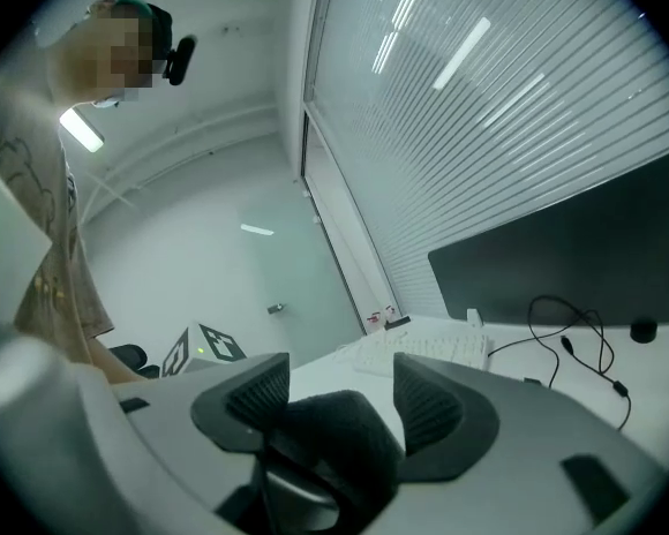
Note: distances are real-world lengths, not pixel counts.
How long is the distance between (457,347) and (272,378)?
16.86 inches

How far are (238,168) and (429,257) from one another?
8.089 feet

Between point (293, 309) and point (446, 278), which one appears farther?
point (293, 309)

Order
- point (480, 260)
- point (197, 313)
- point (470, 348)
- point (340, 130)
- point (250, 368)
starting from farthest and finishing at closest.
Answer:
point (197, 313), point (340, 130), point (480, 260), point (470, 348), point (250, 368)

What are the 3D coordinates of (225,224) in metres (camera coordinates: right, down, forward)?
(-1.280, -0.510, 1.832)

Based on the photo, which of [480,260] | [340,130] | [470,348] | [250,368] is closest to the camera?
[250,368]

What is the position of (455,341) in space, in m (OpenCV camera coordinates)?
(0.294, 0.181, 0.356)

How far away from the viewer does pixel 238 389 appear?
0.171ft

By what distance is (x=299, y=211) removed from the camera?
6.303ft

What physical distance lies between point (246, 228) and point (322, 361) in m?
1.73

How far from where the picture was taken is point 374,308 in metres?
2.10

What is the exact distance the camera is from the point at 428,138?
1.327 feet

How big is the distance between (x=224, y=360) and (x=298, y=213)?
6.401ft

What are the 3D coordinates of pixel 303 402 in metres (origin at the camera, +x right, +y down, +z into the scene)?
(-0.016, 0.070, 0.075)

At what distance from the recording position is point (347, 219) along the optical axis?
2.19m

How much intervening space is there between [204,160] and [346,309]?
279.4cm

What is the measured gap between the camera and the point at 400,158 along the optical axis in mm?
537

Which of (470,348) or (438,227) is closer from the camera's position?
(470,348)

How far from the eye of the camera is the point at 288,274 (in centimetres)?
183.3

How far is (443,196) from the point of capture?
0.45 meters

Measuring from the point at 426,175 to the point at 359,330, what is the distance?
166.0 cm

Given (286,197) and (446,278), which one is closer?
(446,278)

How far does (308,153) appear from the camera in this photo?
1619 mm
